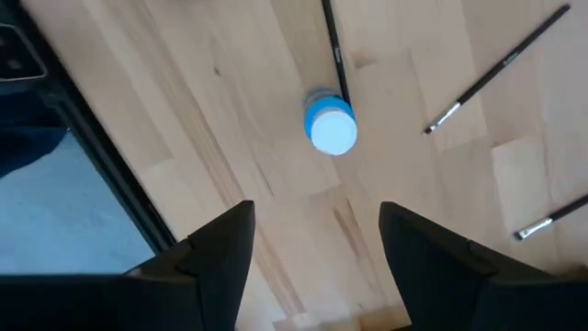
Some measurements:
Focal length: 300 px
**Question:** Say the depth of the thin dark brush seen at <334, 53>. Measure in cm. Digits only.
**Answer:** 24.9

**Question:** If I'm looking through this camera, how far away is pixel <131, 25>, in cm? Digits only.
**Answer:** 24.8

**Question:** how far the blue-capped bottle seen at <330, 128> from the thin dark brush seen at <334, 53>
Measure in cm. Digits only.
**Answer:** 10.5

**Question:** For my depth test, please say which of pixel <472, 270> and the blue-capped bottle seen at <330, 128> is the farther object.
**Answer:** blue-capped bottle seen at <330, 128>

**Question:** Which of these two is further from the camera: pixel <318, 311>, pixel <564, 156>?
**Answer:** pixel <318, 311>

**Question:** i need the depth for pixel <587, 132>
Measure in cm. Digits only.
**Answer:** 27.3

